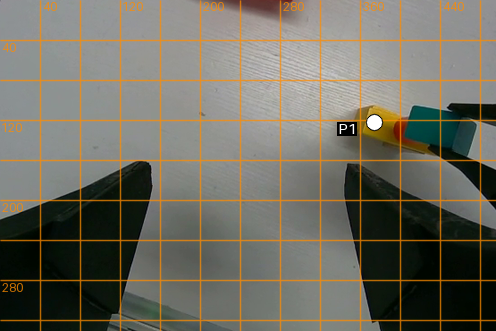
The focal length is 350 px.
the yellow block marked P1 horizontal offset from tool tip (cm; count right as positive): 10.9
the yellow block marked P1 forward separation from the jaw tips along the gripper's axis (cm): 12.5
